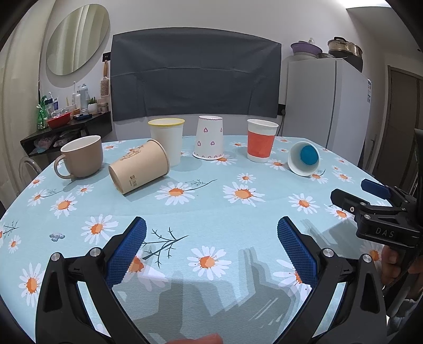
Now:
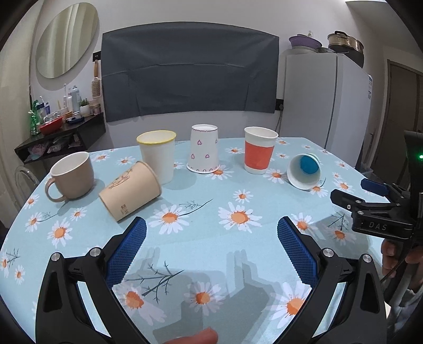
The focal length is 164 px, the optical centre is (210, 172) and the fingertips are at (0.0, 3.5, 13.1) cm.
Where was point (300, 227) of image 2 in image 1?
[302, 205]
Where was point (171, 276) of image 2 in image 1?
[175, 241]
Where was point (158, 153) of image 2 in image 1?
[167, 134]
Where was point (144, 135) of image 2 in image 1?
[155, 121]
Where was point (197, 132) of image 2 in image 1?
[204, 120]
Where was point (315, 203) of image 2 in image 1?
[316, 187]
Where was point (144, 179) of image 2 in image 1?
[154, 154]
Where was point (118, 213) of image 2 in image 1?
[127, 184]
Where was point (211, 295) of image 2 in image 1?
[216, 259]
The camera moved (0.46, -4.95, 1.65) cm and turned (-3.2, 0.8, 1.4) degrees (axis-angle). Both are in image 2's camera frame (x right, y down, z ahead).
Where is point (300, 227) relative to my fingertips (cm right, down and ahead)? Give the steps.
Same point in image 1: (302, 205)
Lens distortion: too large to triangulate
Depth ≈ 21.6 cm
Right of the camera ≈ 14.0 cm
Down from the camera ≈ 8.6 cm
Offset = (right, down, depth) − fingertips = (14.0, 8.6, 21.6) − (0.0, 3.5, 13.1) = (14.0, 5.1, 8.5) cm
Would closing now pinch that exact spot? no
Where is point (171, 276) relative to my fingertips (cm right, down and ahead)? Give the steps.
Same point in image 1: (175, 241)
Lens distortion: too large to triangulate
Depth ≈ 15.2 cm
Right of the camera ≈ -4.4 cm
Down from the camera ≈ 11.7 cm
Offset = (right, down, depth) − fingertips = (-4.4, 11.7, 15.2) − (0.0, 3.5, 13.1) = (-4.4, 8.2, 2.1) cm
Would closing now pinch that exact spot? no
